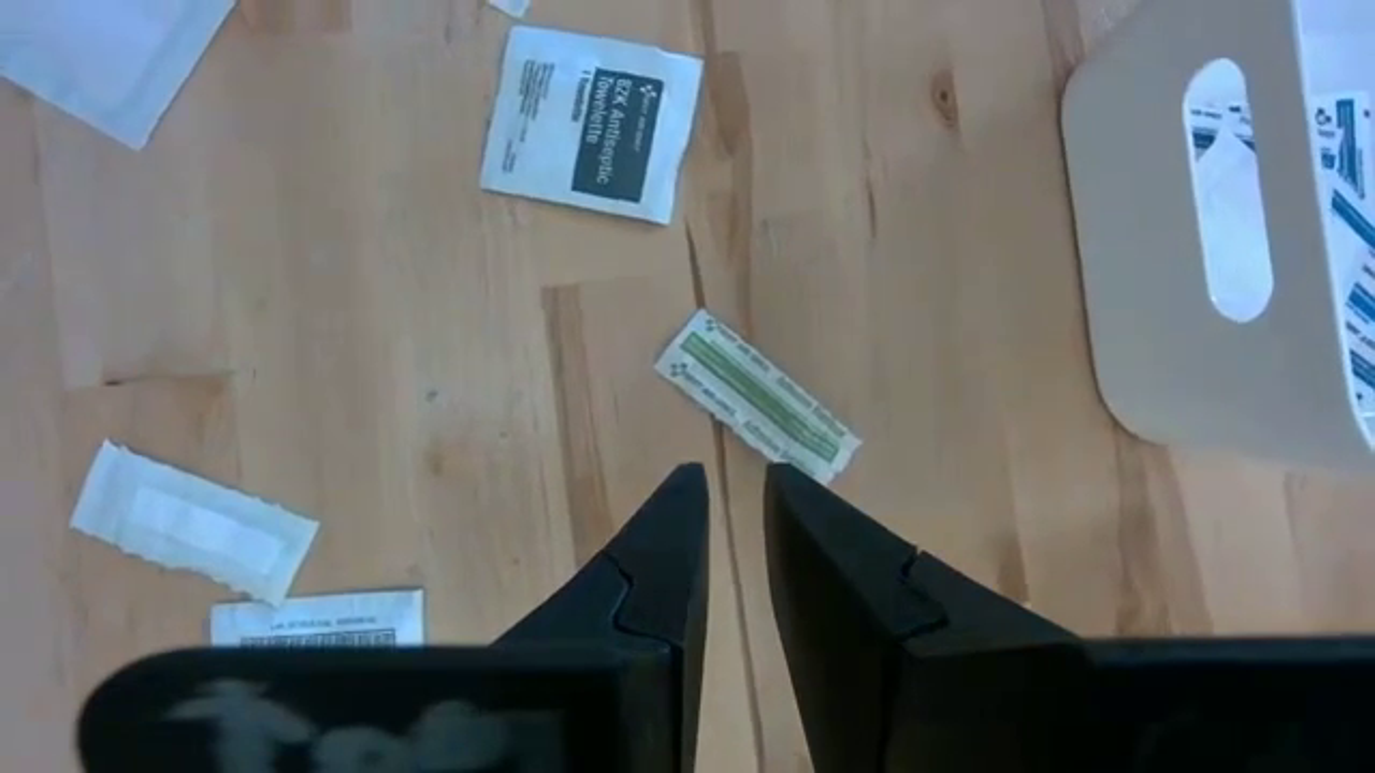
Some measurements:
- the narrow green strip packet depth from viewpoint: 20.2 centimetres
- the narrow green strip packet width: 2.2 centimetres
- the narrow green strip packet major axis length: 6.2 centimetres
